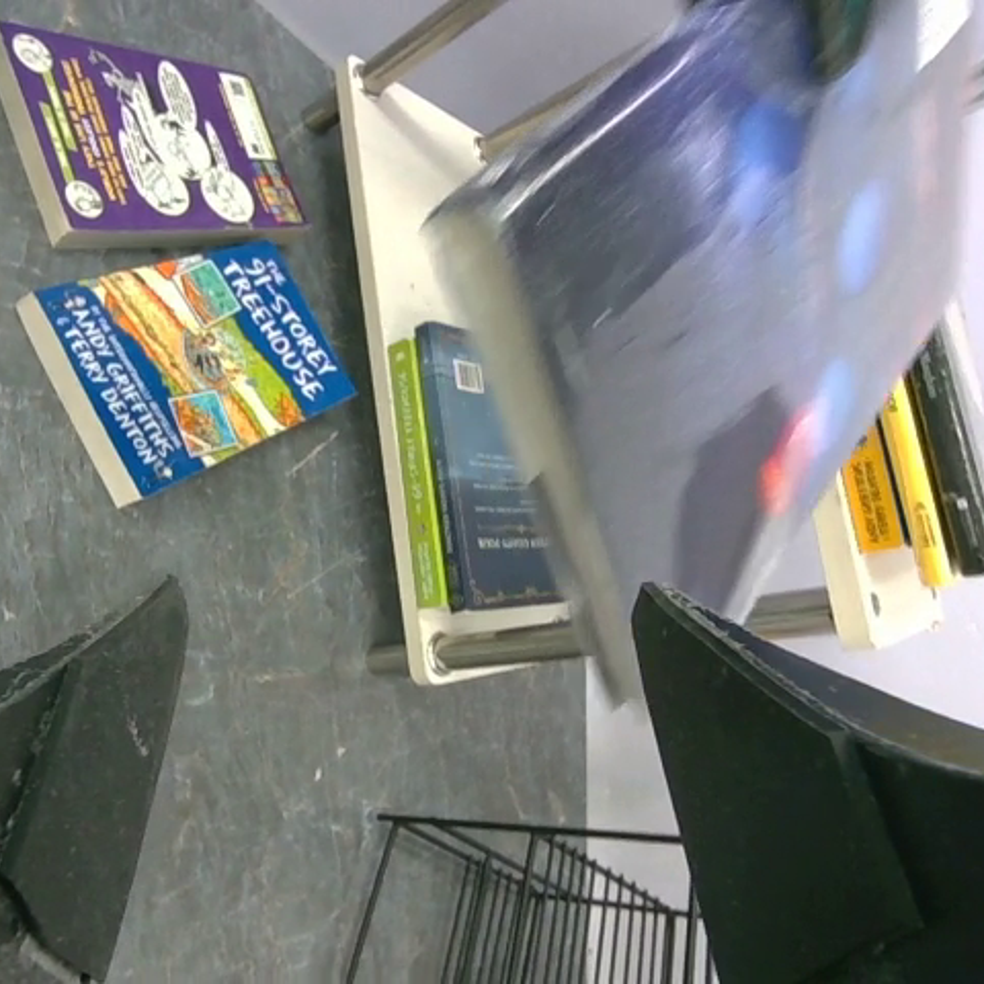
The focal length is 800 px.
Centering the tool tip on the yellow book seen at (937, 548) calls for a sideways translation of 0.241m to the right.
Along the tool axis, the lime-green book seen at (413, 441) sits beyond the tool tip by 0.321m.
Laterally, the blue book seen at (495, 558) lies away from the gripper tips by 0.057m to the right.
